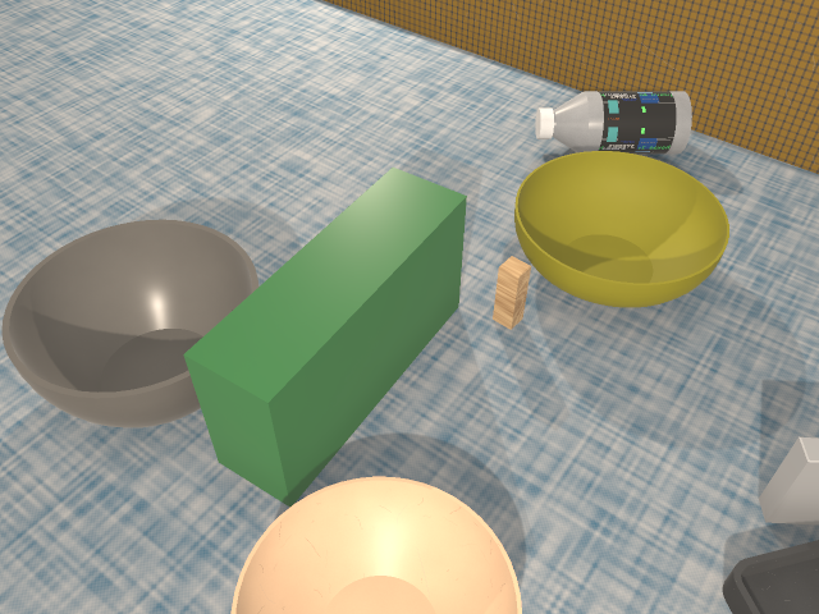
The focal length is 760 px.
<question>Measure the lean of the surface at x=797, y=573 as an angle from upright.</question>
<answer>90°</answer>
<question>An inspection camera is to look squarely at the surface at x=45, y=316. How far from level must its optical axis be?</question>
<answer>17°</answer>
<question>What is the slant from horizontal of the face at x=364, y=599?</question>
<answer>0°</answer>
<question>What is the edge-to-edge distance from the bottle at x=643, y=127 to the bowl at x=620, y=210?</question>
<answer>6.3 centimetres</answer>
